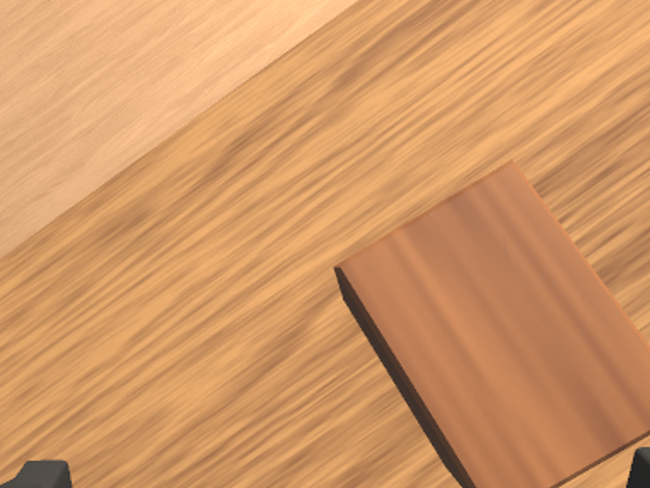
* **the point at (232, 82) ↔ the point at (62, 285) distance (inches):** 29.1
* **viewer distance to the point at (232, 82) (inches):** 33.3
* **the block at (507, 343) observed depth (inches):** 3.7
